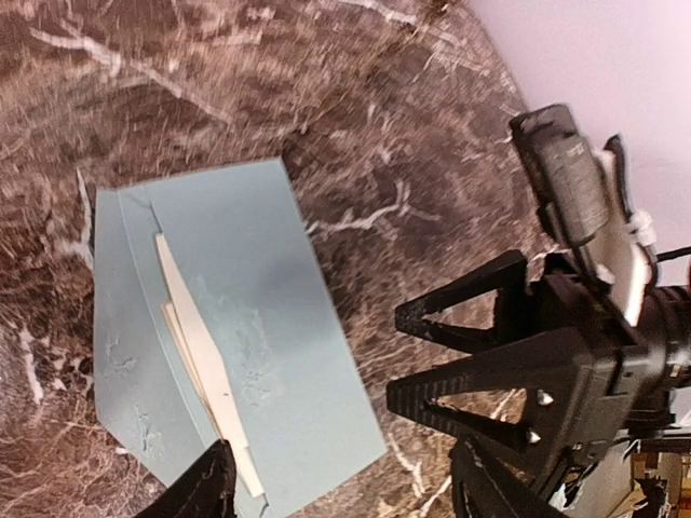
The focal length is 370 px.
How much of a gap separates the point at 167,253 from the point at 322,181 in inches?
4.75

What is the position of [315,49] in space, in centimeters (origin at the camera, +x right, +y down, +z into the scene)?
(-1.8, -18.6, 29.0)

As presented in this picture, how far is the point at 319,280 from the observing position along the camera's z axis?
0.791 ft

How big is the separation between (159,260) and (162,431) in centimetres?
9.1

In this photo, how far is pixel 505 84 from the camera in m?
0.49

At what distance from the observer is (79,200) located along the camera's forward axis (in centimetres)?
17.1

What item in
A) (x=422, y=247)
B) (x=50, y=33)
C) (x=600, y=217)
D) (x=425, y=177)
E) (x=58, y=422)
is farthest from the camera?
(x=425, y=177)

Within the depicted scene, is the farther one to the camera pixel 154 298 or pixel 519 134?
pixel 154 298

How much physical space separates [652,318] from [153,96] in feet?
1.00

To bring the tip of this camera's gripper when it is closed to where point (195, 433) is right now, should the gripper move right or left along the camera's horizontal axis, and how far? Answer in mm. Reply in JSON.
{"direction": "left", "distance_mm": 79}

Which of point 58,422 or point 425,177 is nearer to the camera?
point 58,422

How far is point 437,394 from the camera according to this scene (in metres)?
0.13

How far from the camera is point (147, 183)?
0.19 metres

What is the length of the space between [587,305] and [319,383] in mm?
161

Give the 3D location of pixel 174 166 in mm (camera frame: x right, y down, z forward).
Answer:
(-98, -57, 205)

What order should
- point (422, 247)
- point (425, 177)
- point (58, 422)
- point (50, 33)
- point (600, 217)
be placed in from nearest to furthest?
point (600, 217), point (58, 422), point (50, 33), point (422, 247), point (425, 177)

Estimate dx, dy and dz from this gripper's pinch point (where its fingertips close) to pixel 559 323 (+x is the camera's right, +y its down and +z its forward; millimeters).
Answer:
(92, -27, 44)

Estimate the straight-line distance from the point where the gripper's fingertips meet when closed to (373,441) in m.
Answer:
0.16

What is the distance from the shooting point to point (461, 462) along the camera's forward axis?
7.7 cm

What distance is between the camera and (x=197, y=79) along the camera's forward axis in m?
0.22

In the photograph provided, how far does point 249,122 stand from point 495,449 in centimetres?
24.1

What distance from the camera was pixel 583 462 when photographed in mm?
117

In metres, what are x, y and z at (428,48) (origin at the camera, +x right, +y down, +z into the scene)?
(0.111, -0.258, 0.391)

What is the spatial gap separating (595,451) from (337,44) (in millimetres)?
356

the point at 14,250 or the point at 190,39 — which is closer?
the point at 14,250

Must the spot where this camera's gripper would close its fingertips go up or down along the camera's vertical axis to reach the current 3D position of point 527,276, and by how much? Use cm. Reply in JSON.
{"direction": "up", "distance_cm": 4.5}

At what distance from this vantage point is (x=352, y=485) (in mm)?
223
